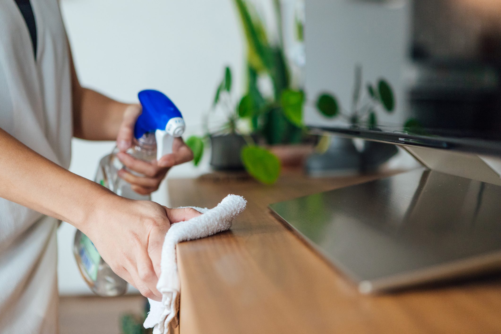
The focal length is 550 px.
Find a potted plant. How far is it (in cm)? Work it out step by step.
Location: (234, 139)
Opposite edges: (215, 92), (266, 184)
Span in pixels = sqrt((266 - 215)^2 + (184 - 92)^2) = 105 px
Physical span ≈ 19.6 cm
Distance from the camera = focal length * physical span / span in pixels = 550 * 19.6 / 105 = 102.7 cm
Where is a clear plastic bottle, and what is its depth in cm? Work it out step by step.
Location: (145, 149)
Opposite edges: (89, 286), (163, 94)
Span in pixels = sqrt((163 - 89)^2 + (286 - 94)^2) = 206 px
Physical span ≈ 26.1 cm
Distance from the camera = focal length * physical span / span in pixels = 550 * 26.1 / 206 = 69.7 cm
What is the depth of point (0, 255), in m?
0.63
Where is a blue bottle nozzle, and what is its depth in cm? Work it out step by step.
Location: (159, 120)
Opposite edges: (148, 89), (170, 152)
Span in pixels = sqrt((170 - 148)^2 + (152 - 89)^2) = 67 px
Physical span ≈ 7.6 cm
Distance from the camera = focal length * physical span / span in pixels = 550 * 7.6 / 67 = 62.4 cm
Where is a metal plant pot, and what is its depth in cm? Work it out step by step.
Location: (226, 152)
Opposite edges: (224, 170), (228, 134)
Span in pixels = sqrt((228 - 224)^2 + (170 - 134)^2) = 36 px
Physical span ≈ 6.8 cm
Distance from the camera = focal length * physical span / span in pixels = 550 * 6.8 / 36 = 103.9 cm
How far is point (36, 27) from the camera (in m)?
0.70
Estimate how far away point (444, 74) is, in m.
0.54
